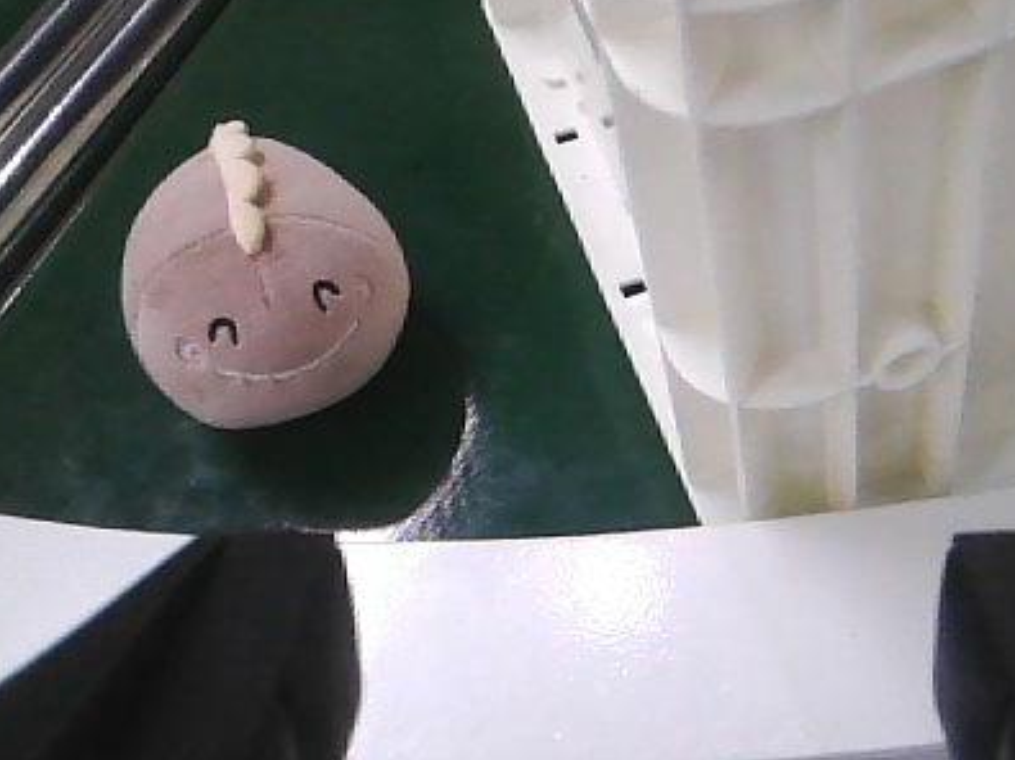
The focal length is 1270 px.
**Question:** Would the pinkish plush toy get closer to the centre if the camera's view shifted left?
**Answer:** yes

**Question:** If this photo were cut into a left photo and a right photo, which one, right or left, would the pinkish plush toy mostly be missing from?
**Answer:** right

